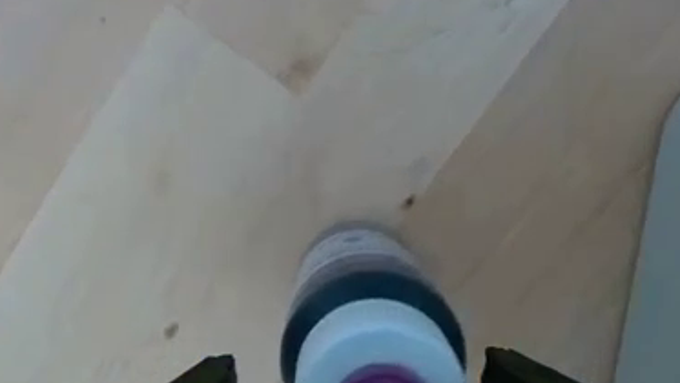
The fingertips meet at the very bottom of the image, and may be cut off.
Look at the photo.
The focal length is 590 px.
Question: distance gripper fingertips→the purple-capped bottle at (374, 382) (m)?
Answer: 0.017 m

